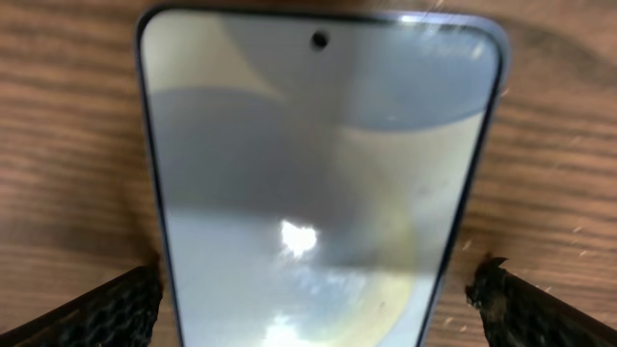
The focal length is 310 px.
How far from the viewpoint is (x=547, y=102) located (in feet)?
0.242

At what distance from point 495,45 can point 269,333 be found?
0.348ft

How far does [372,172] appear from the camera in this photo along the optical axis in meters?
0.082

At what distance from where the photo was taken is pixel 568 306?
0.069 m

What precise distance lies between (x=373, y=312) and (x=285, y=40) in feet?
0.281

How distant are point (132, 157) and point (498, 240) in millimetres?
104

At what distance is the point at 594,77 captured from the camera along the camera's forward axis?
0.234 feet

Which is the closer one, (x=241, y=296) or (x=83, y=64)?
(x=83, y=64)

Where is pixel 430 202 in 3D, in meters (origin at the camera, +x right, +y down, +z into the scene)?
(0.033, 0.008, 0.085)

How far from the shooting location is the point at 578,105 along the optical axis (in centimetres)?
7.4

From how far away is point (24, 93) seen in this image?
7.5 centimetres

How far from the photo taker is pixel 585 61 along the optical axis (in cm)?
7.0

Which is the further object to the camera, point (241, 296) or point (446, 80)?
point (241, 296)

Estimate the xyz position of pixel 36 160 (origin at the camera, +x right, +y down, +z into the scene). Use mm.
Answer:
(-72, -4, 82)

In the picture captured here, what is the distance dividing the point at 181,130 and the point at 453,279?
0.293ft

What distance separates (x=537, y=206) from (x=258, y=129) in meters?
0.078

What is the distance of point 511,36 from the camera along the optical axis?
0.068 meters

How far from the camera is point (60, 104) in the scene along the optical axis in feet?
0.249

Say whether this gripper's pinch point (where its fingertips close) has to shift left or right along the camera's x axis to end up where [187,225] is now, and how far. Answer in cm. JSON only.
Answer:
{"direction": "left", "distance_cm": 3.4}

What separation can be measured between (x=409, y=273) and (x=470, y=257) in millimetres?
19

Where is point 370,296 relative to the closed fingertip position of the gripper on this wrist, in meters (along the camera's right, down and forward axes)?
(0.020, 0.005, 0.004)

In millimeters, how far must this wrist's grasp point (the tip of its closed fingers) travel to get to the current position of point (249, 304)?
21

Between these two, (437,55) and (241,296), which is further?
(241,296)

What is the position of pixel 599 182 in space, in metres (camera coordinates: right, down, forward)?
(0.076, 0.002, 0.082)
